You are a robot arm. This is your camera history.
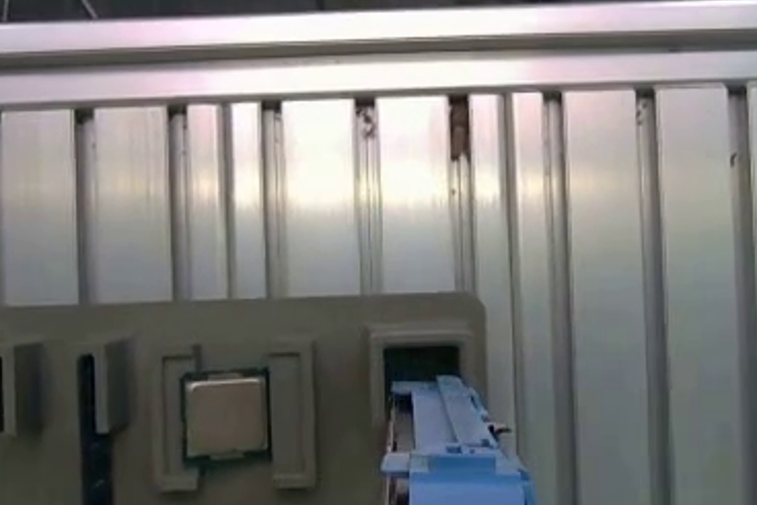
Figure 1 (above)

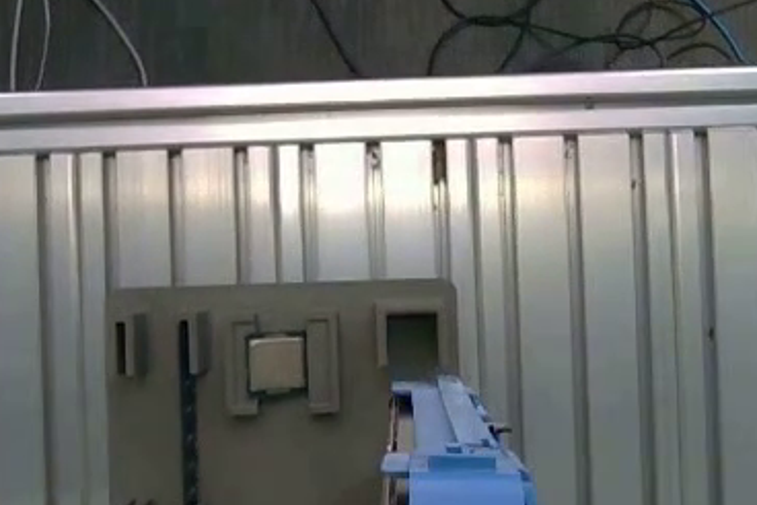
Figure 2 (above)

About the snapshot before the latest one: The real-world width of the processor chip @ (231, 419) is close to 3.3 centimetres.
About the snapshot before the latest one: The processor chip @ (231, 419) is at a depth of 32.8 centimetres.
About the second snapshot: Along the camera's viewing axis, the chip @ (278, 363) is 47.5 centimetres out.
